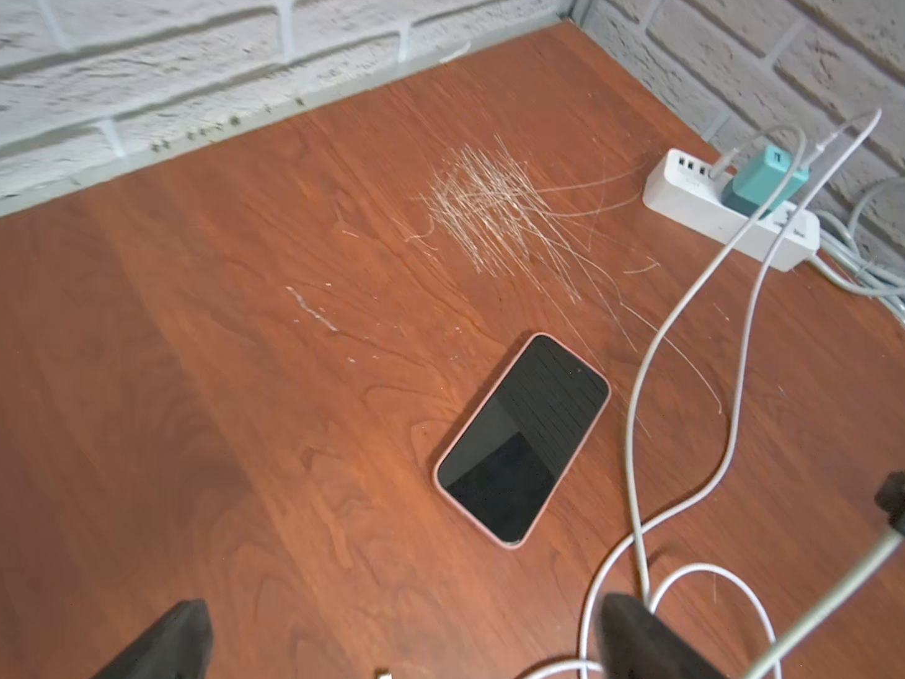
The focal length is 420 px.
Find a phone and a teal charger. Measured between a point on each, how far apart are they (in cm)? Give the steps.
Phone: pixel (501, 468), depth ~ 28.8 cm
Teal charger: pixel (746, 191), depth ~ 36.4 cm
Gap in the image plane ~ 31.2 cm
Depth gap = 36.4 - 28.8 = 7.6 cm
Total distance = sqrt(gap in the image plane**2 + depth gap**2) = sqrt(31.2**2 + 7.6**2) = 32.1 cm
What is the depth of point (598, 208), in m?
0.399
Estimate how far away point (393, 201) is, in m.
0.366
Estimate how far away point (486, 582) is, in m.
0.264
